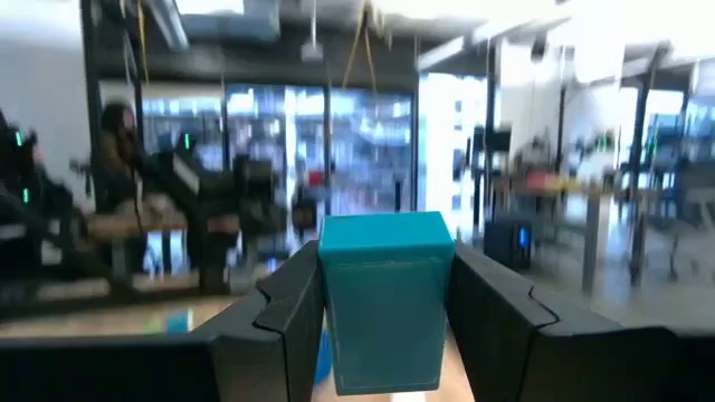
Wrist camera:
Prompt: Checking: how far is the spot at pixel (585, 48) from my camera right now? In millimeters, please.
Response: roughly 3641 millimeters

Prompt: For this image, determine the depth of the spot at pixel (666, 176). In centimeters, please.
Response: roughly 320.1 centimeters

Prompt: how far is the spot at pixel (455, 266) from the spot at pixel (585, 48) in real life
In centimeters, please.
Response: roughly 450.3 centimeters

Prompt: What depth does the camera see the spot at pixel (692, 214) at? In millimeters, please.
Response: roughly 3063 millimeters

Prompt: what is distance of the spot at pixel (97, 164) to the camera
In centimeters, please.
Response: roughly 181.0 centimeters

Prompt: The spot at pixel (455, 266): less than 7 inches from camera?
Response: yes

